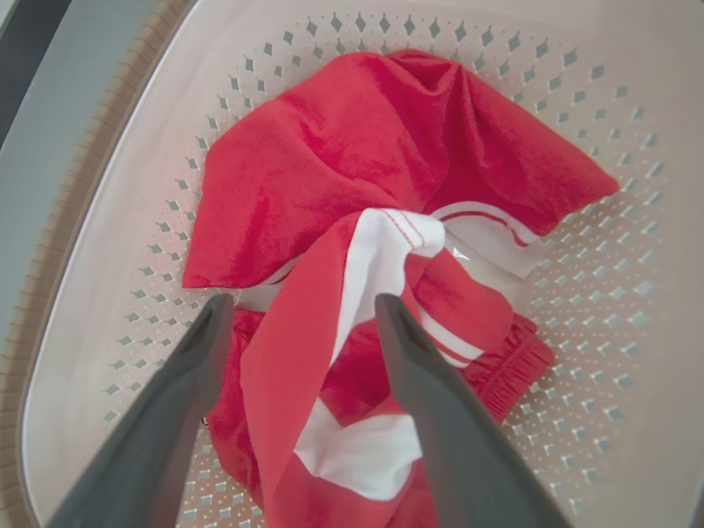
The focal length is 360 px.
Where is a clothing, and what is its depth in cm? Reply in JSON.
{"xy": [357, 147], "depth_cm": 17.1}
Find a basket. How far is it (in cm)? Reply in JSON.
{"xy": [686, 219], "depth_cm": 11.9}
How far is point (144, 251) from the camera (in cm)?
16.8
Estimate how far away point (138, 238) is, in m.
0.164
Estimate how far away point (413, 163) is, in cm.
18.3
